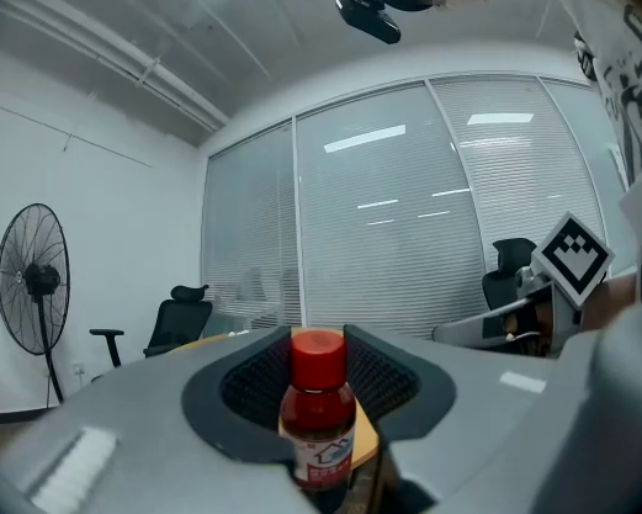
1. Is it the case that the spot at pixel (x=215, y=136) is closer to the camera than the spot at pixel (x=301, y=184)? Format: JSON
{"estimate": false}
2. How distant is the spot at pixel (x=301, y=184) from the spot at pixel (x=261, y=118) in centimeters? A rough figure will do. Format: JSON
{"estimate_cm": 91}
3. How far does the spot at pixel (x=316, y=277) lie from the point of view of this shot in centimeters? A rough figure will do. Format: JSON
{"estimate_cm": 120}
